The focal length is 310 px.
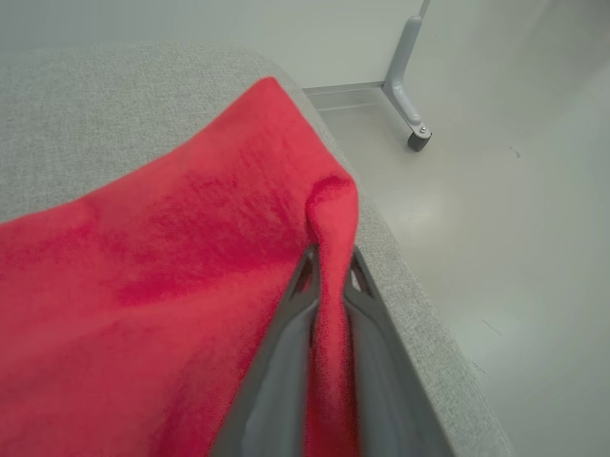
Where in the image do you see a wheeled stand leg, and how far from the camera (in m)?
(408, 114), 0.814 m

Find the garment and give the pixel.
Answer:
[135, 279]

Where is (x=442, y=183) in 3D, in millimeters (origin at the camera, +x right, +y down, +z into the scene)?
(331, -109, 739)

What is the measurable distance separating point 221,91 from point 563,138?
114.8cm

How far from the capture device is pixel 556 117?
1.000m

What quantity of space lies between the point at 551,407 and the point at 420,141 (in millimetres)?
615

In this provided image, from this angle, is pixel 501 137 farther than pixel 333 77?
Yes

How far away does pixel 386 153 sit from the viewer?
787 millimetres

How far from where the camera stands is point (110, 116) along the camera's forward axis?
232 mm

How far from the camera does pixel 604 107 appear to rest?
3.604 feet

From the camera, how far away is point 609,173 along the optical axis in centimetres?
92.2

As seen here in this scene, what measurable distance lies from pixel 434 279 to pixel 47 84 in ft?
1.887

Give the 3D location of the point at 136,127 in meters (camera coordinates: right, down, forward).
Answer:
(-0.122, -0.073, 0.230)

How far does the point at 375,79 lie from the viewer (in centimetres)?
81.4

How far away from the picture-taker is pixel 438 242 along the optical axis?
622mm

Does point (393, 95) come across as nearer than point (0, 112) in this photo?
No

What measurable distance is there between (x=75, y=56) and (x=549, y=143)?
3.849 ft

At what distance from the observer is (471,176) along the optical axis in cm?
74.6

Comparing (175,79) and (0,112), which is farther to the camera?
(175,79)
